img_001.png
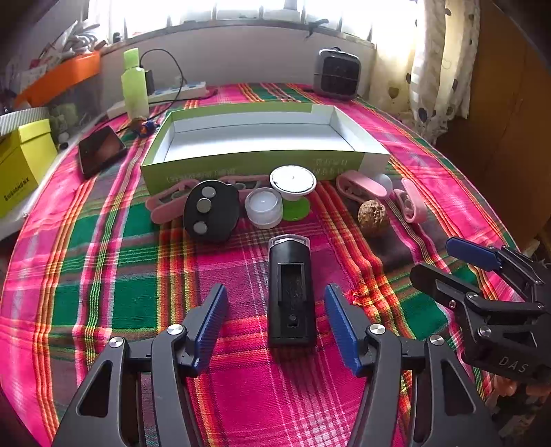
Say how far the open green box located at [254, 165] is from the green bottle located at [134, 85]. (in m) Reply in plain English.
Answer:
0.331 metres or so.
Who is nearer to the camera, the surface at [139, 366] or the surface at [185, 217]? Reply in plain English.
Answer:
The surface at [139, 366], by the look of it.
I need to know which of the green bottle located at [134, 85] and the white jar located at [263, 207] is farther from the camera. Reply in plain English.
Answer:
My answer is the green bottle.
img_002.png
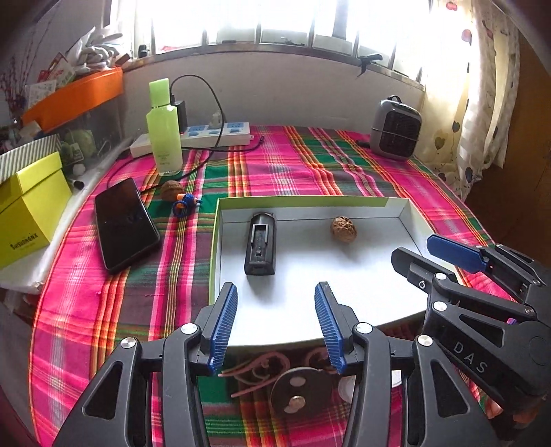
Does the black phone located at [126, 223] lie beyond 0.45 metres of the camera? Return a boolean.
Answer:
false
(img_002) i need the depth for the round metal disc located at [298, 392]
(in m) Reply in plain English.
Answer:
Roughly 0.108 metres.
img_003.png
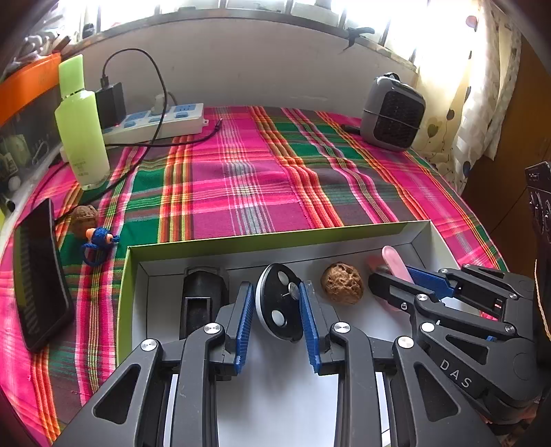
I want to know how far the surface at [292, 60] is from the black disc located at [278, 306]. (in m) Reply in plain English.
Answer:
Just about 0.496 metres.
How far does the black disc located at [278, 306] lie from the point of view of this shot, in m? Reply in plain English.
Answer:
0.107 metres from the camera.
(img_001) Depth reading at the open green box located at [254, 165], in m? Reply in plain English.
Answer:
0.170 metres.
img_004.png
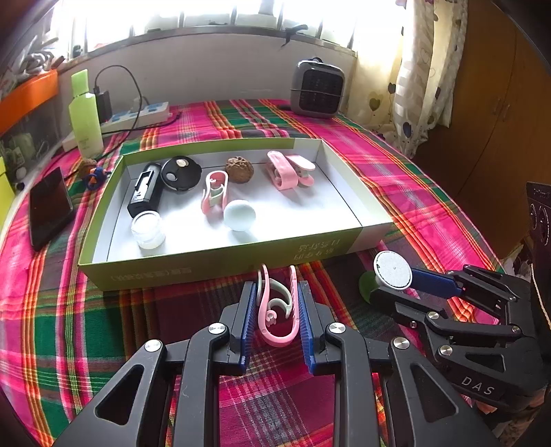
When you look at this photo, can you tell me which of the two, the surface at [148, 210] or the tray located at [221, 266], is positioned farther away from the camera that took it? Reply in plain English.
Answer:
I think the surface at [148, 210].
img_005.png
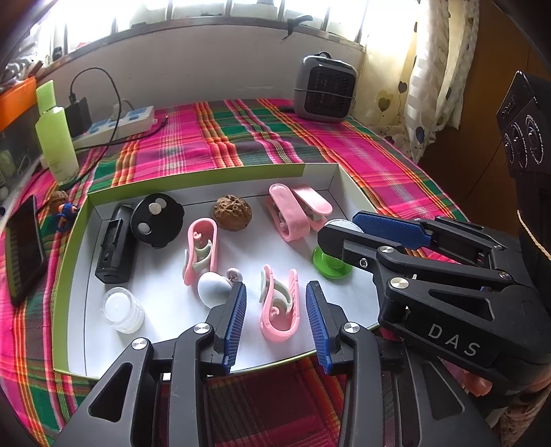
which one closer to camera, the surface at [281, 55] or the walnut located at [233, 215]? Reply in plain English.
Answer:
The walnut located at [233, 215] sits closer.
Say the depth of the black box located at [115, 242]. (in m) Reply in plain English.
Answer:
Its depth is about 0.121 metres.
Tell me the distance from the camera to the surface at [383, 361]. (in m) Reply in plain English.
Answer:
I'd say 0.059 metres.
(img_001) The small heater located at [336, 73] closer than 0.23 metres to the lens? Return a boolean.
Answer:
false
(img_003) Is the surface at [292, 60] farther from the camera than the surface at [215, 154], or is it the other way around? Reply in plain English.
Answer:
That would be the surface at [292, 60].
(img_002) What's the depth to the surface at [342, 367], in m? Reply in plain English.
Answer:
Roughly 0.063 metres from the viewpoint.
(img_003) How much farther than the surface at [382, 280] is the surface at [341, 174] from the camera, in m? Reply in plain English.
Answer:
Looks like 0.102 metres.
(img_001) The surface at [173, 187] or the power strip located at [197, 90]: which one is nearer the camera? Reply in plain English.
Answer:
The surface at [173, 187] is in front.
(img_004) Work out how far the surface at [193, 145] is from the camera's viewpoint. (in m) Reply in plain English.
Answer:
Estimated at 0.203 metres.
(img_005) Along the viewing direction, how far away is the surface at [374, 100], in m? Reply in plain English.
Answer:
Maybe 0.516 metres.
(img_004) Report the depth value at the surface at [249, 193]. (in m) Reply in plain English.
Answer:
That's 0.208 metres.
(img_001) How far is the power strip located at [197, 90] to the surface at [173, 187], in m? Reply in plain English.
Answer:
About 0.371 metres, straight-line.
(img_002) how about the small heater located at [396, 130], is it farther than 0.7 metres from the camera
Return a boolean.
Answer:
false
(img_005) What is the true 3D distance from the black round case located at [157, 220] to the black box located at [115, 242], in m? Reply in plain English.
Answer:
approx 0.037 metres
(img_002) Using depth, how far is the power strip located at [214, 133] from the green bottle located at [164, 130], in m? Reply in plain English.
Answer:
Estimated: 0.140 metres.
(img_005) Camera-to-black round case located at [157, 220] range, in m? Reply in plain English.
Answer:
Close to 0.144 metres.
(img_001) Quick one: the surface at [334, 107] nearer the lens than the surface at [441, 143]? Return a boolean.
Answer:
true
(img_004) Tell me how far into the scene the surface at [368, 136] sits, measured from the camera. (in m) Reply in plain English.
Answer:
It's 0.403 metres away.
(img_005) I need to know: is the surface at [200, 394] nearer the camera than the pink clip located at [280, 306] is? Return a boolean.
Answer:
true
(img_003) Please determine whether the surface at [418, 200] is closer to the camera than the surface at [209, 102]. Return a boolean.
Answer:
true
